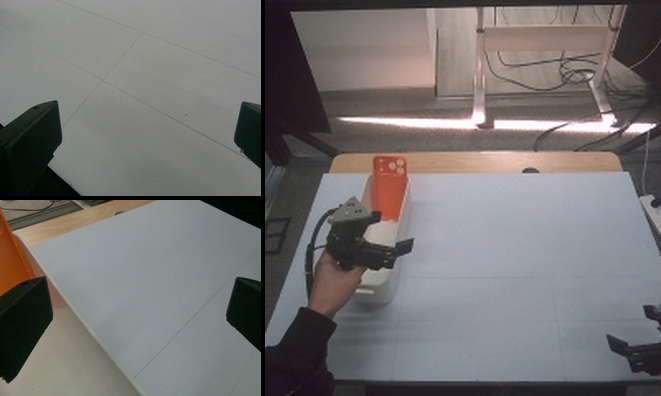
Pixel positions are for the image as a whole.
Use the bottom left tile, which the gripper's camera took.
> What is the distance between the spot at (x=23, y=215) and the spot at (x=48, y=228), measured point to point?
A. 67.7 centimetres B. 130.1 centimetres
B.
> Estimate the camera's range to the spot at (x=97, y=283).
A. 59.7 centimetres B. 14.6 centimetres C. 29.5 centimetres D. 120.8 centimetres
C.
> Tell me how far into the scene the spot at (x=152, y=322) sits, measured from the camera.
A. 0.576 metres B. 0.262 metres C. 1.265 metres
B.
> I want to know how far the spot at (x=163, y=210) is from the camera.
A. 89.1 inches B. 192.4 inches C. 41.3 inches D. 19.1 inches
D.
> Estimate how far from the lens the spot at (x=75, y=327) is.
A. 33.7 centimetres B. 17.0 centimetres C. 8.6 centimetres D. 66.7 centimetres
B.
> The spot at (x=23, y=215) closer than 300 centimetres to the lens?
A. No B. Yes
B.
